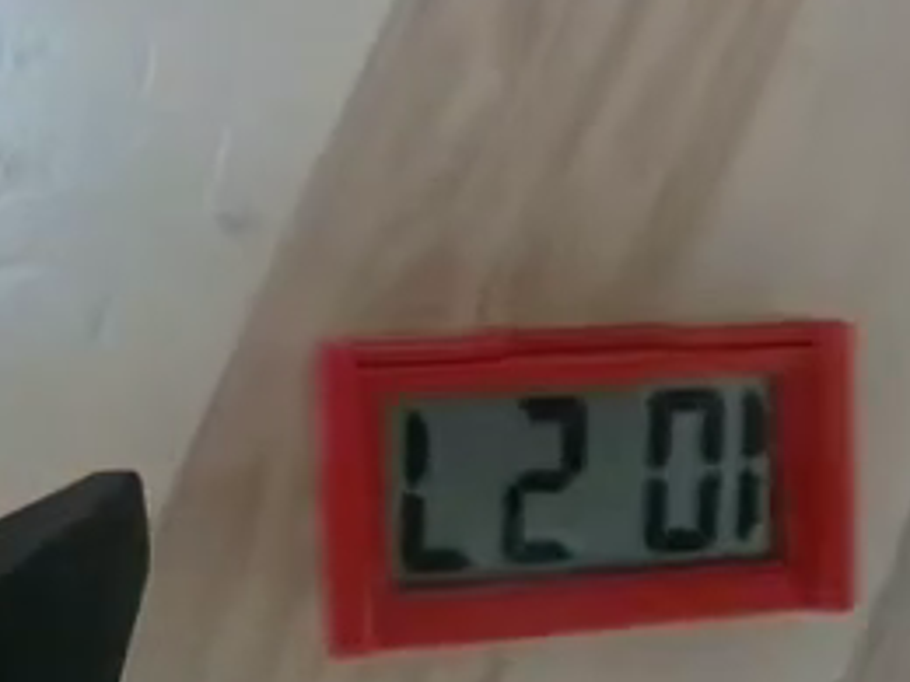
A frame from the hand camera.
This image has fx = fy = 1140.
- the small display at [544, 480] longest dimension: 1.8 inches
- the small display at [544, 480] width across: 0.8 inches
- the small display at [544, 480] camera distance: 5.2 inches
